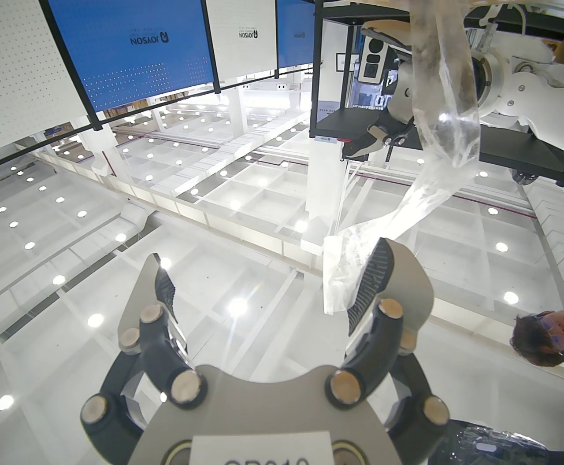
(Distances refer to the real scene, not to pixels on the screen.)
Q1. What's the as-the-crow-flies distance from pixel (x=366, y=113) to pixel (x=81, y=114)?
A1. Around 6.8 feet, point to point.

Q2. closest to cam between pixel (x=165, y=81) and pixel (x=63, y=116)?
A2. Pixel (x=63, y=116), by the look of it.

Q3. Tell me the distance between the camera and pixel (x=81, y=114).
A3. It's 5.1 feet away.

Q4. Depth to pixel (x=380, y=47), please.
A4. Its depth is about 0.8 feet.

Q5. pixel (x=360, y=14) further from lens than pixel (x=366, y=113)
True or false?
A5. false

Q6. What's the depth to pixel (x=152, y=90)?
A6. Looks like 6.2 feet.

